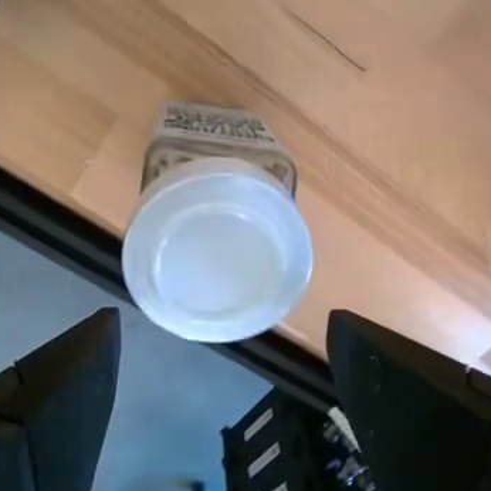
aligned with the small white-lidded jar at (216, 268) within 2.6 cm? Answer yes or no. yes
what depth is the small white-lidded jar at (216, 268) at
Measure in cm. 10.8
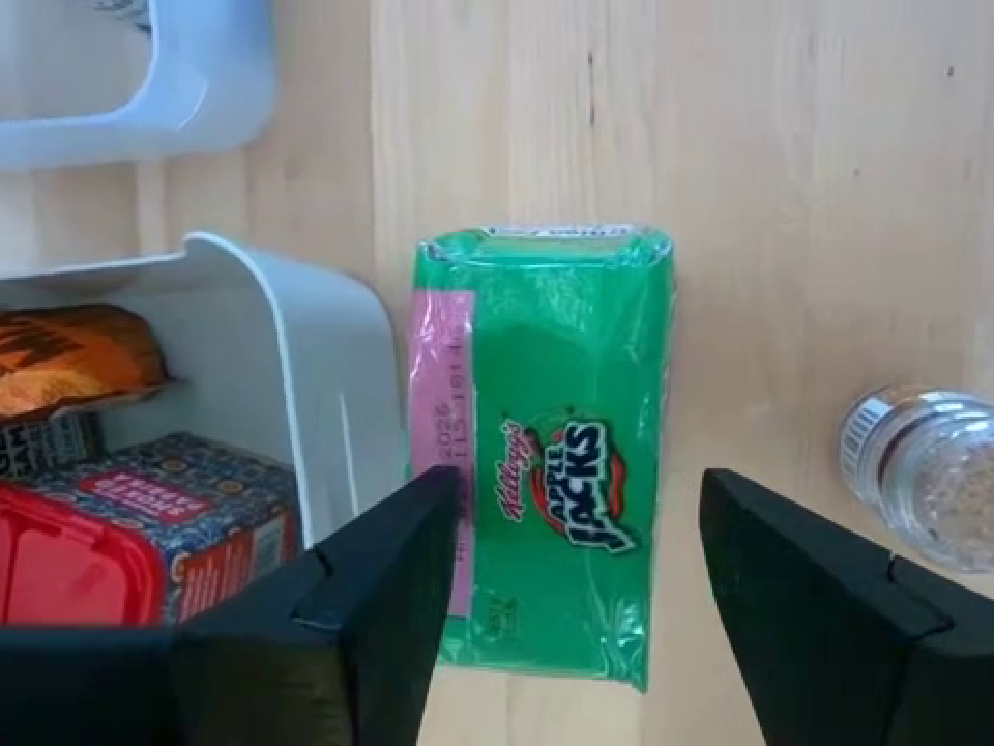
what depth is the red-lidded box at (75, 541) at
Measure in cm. 16.8
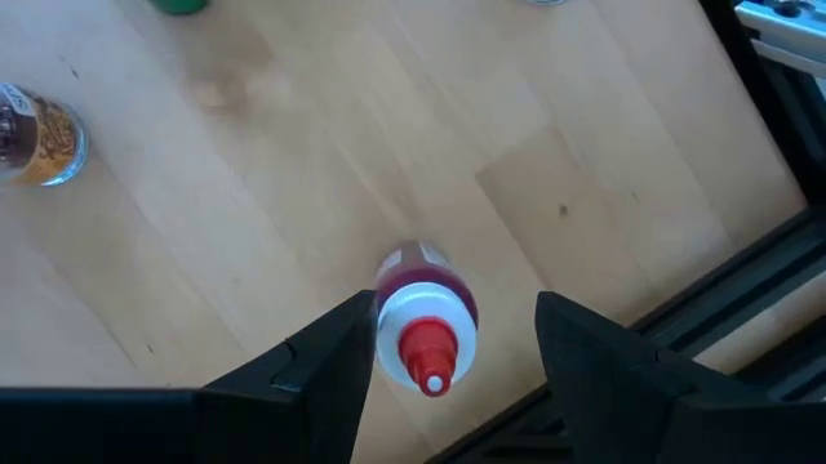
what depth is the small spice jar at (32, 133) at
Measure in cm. 16.1
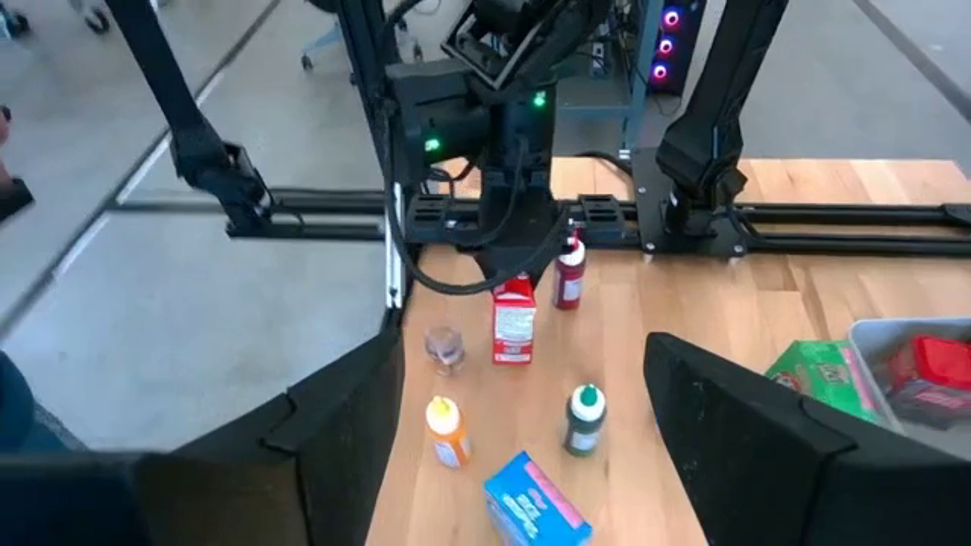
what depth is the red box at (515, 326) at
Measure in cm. 47.0
